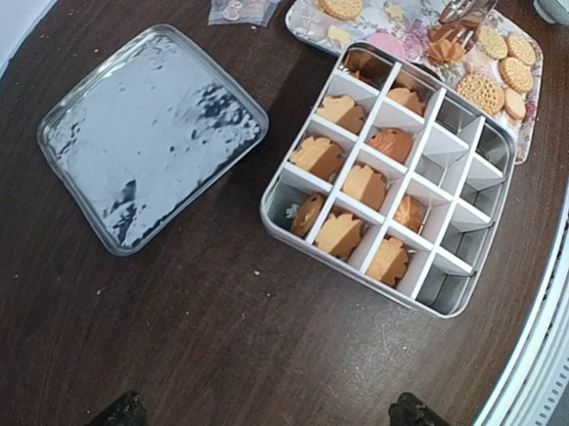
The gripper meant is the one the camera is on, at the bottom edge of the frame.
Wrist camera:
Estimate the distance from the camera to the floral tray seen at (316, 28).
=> 27.7 centimetres.
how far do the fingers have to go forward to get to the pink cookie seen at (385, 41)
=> 28.0 centimetres along the approach axis.
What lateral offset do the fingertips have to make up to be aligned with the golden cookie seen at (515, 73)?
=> 29.3 centimetres to the right.
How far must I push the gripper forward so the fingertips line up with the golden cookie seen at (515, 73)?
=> About 27.4 centimetres, forward only.
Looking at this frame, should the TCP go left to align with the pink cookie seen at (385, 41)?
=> No.
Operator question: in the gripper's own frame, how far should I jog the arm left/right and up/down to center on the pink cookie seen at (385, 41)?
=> Shift 12.1 centimetres to the right and 16.2 centimetres up.
